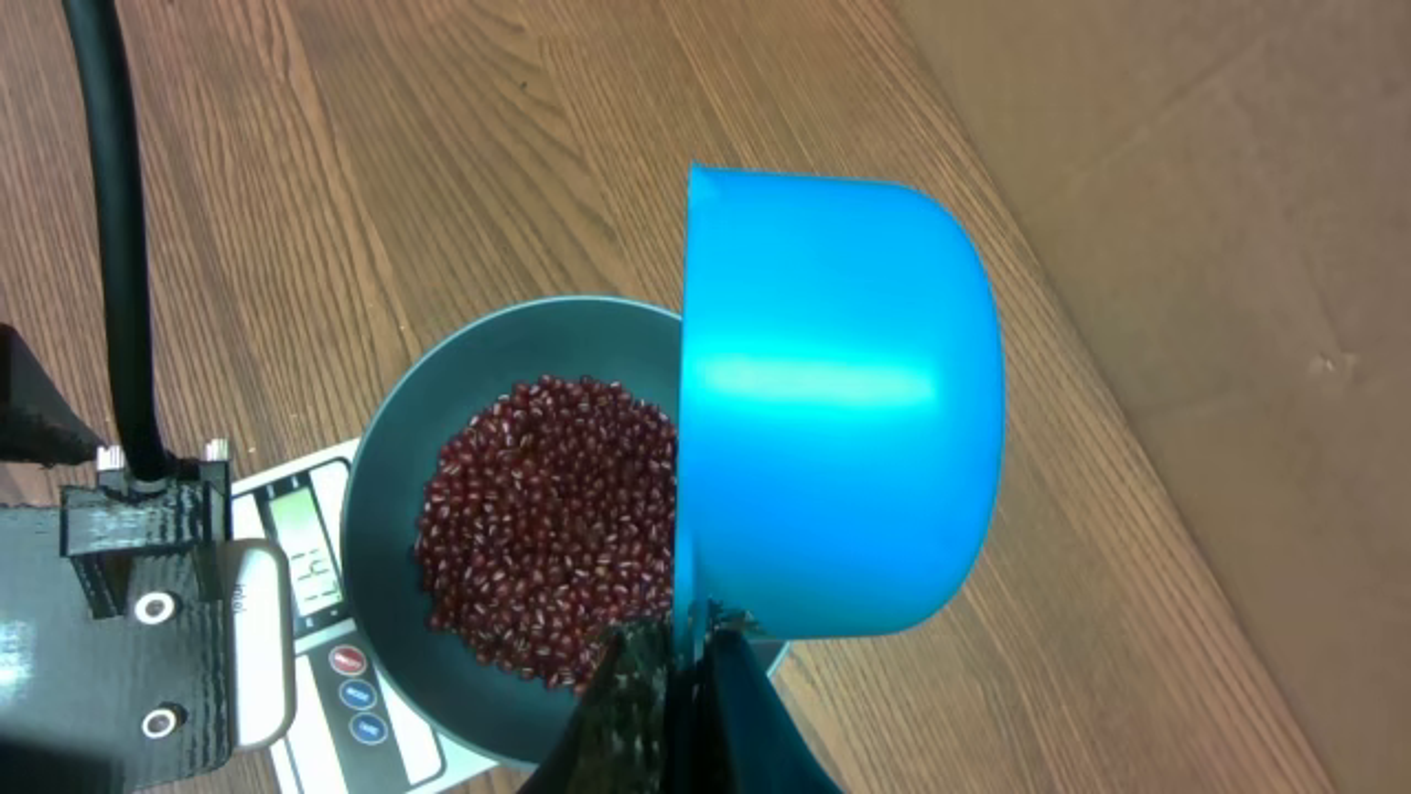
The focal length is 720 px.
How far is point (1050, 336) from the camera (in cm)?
44.6
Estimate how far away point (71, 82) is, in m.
0.362
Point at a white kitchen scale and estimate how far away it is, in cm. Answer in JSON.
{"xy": [360, 748], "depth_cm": 29.0}
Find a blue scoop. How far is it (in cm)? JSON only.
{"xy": [841, 572], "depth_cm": 9.9}
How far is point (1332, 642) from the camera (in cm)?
37.5
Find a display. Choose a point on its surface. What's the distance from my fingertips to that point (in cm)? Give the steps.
Where the fingertips would meet: pixel (698, 656), depth ~ 9.5 cm
Display: pixel (300, 532), depth ~ 30.8 cm
Ahead = object depth - fingertip depth = 30.8 - 9.5 = 21.3 cm
Right of the fingertips ~ -17.3 cm
Down from the fingertips ~ 2.5 cm
Total distance = sqrt(ahead**2 + right**2 + down**2) = sqrt(21.3**2 + (-17.3)**2 + 2.5**2) = 27.6 cm
